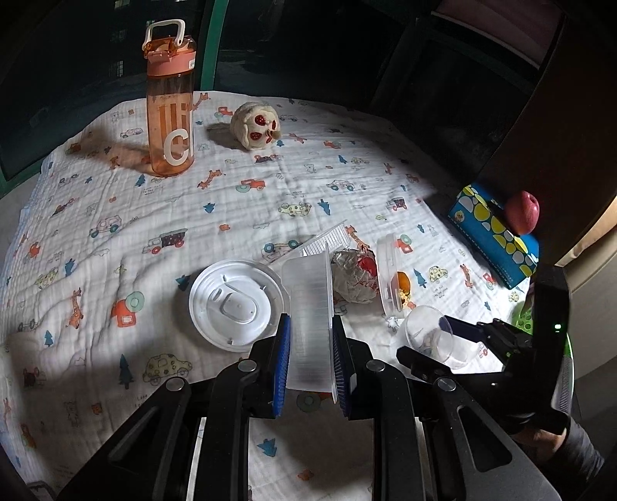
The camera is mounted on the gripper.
Measured from the camera, the farther of the crumpled wrapper seen at (354, 275) and the skull-like toy seen at (257, 125) is the skull-like toy.
Looking at the blue spotted box seen at (494, 235) and the white round lid seen at (234, 304), the camera sits closer to the white round lid.
The distance of the white round lid seen at (234, 304) from the blue spotted box seen at (494, 235) is about 45.6 centimetres.
Along the optical axis, the point at (308, 167) is offset behind the point at (327, 346) by 28.2 centimetres.
From the viewpoint of this photo, the point at (194, 334) is 19.6 centimetres away.
